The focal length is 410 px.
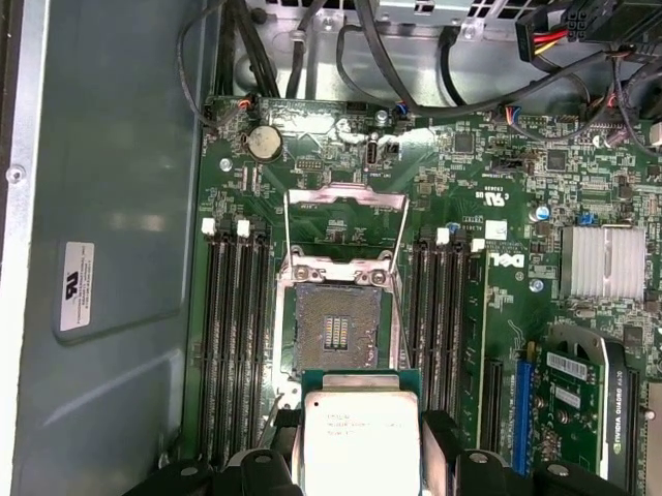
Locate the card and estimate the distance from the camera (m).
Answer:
(584, 404), 0.186 m

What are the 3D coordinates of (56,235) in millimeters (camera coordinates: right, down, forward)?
(-88, -6, 129)

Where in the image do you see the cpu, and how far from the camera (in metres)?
[361, 435], 0.145 metres

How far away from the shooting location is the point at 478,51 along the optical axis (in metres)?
0.27

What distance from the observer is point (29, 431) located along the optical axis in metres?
0.12

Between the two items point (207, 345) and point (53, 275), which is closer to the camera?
point (53, 275)

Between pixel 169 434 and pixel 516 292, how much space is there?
227mm

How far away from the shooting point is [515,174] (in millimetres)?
253

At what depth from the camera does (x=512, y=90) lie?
0.27m

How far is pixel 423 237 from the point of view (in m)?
0.23

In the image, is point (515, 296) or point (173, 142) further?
point (515, 296)

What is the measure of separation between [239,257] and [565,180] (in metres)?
0.21

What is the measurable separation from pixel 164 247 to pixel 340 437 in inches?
5.30

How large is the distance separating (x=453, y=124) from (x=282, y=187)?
11.4cm

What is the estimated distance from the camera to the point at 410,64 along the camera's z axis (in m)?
0.27

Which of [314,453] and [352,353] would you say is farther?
[352,353]

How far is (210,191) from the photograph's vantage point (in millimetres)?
254

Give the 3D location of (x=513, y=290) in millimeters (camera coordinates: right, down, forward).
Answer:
(112, 23, 250)

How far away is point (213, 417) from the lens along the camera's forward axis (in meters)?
0.25
